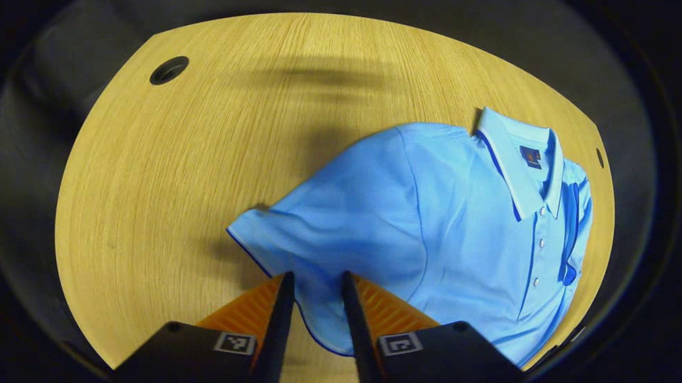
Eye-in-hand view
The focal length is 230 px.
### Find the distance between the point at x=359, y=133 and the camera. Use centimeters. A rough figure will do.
17 centimeters

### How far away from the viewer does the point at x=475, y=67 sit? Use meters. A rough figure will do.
0.22 meters

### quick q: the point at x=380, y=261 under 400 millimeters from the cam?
yes

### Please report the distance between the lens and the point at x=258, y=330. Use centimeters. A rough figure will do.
7 centimeters

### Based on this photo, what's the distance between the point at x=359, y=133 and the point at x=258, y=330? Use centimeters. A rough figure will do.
16 centimeters

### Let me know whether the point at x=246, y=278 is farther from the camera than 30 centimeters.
no

